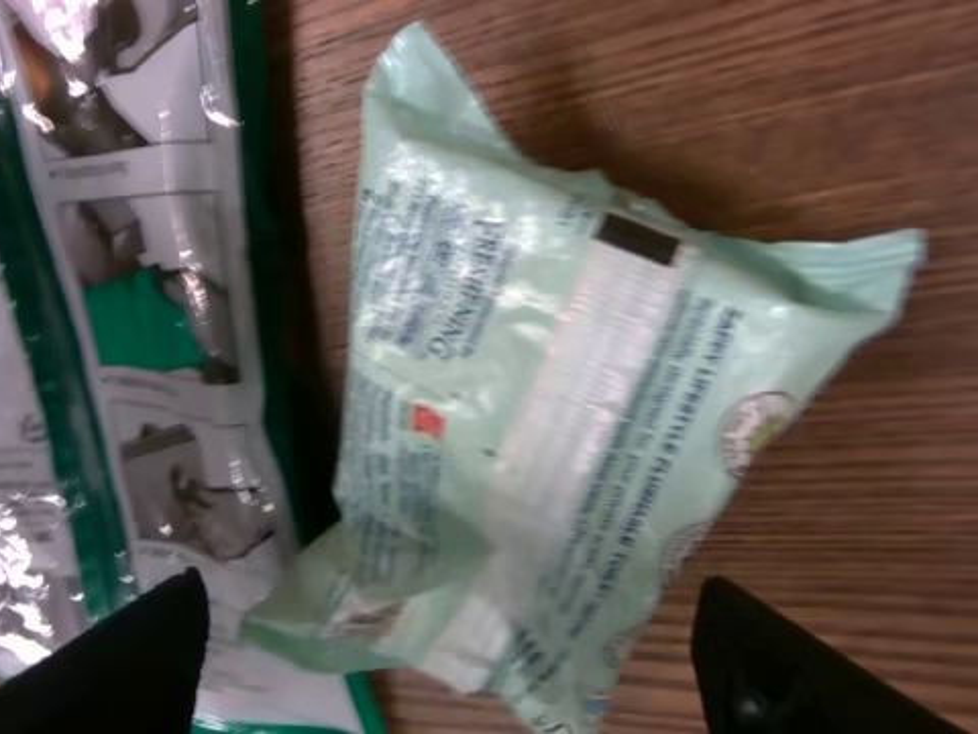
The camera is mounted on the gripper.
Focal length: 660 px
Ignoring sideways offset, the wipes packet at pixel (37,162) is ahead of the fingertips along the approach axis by 7.6 cm.
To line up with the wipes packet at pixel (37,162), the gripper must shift left.
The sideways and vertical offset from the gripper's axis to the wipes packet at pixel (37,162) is 9.0 cm left and 5.2 cm up.
